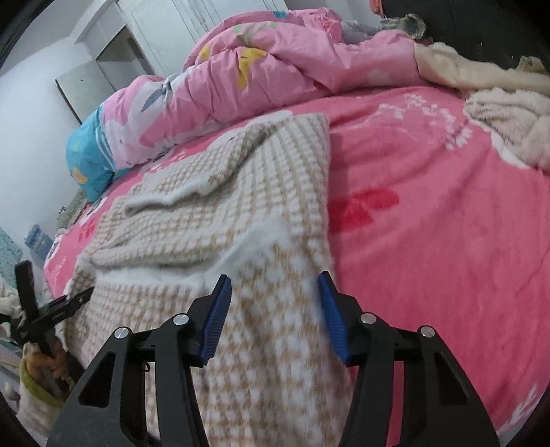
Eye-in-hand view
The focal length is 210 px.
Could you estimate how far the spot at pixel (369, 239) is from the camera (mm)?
149 mm.
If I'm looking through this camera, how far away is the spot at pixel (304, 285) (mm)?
113 mm.
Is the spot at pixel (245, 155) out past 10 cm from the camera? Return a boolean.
True
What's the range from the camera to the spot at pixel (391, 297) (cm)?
11 cm.
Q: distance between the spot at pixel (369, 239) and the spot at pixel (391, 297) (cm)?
5 cm.
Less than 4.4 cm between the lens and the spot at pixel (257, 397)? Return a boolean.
False
